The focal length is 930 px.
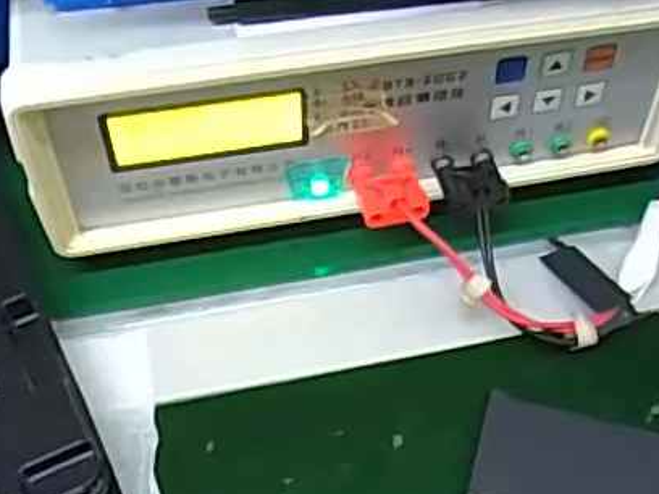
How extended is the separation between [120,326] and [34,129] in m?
0.092

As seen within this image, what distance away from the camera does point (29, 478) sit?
0.305 metres

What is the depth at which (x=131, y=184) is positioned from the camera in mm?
391

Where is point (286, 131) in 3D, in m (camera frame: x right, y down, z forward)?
(-0.018, -0.048, 0.386)

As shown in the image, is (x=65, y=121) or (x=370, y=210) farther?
(x=370, y=210)

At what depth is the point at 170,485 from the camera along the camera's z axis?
1.151ft

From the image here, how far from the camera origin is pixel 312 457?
0.360 meters

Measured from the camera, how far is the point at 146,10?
37.1cm

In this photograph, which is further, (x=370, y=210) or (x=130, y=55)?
(x=370, y=210)

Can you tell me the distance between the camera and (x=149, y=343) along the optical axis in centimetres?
39.0

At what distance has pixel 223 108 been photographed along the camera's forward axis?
375mm

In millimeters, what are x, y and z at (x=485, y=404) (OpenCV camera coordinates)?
(63, 63, 367)

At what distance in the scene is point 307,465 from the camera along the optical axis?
1.172ft

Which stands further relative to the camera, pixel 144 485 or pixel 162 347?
pixel 162 347

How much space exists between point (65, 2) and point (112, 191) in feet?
0.251

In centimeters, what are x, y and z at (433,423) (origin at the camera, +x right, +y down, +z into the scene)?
(4.1, 7.0, 36.5)

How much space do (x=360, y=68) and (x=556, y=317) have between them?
0.130m

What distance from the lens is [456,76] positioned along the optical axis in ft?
1.258

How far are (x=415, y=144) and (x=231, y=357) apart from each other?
0.124 metres

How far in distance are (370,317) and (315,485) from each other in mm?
79
